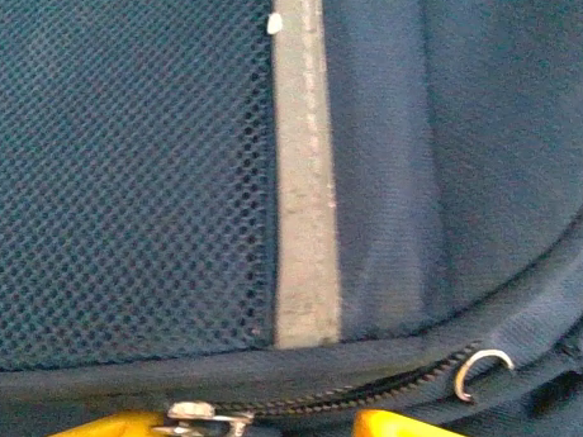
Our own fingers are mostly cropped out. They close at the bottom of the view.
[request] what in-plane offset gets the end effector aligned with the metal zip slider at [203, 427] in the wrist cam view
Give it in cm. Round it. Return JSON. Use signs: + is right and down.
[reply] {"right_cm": -1, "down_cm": -1}
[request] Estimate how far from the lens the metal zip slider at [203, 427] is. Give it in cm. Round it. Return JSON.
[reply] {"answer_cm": 8}
